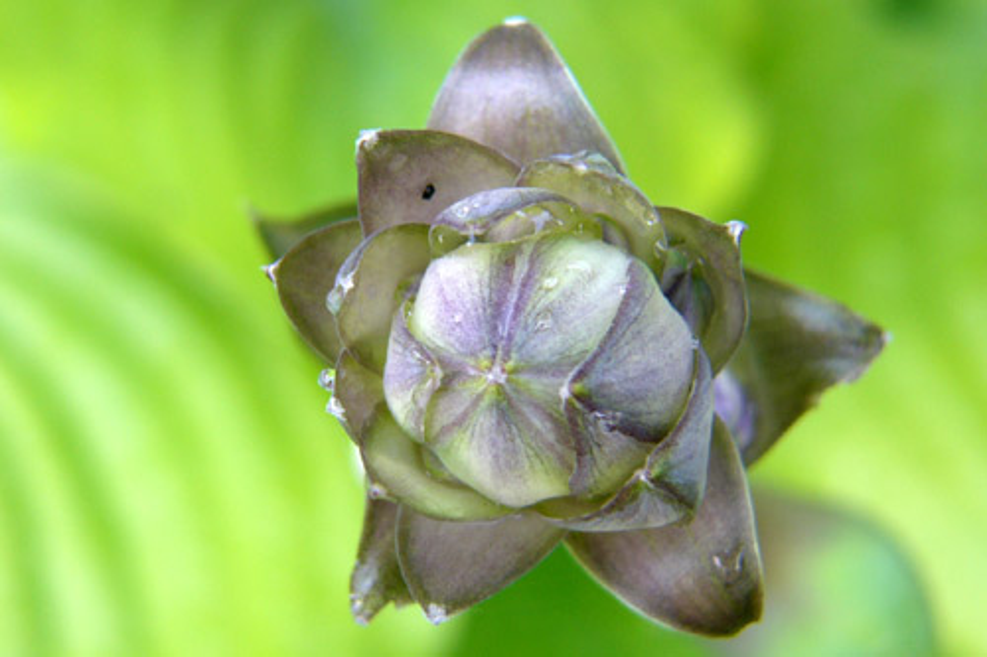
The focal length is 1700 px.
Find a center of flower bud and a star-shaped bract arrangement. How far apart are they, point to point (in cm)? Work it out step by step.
Center of flower bud: at (537, 364), depth ≈ 12.5 cm
Star-shaped bract arrangement: at (549, 358), depth ≈ 12.5 cm
Difference in the image plane ≈ 0.1 cm
Depth difference = 12.5 − 12.5 = 0.0 cm
Distance = √(difference in the image plane² + depth difference²) = √(0.1² + 0.0²) = 0.1 cm
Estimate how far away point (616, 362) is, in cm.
12.4
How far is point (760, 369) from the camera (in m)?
0.15
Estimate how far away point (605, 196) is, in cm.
13.3
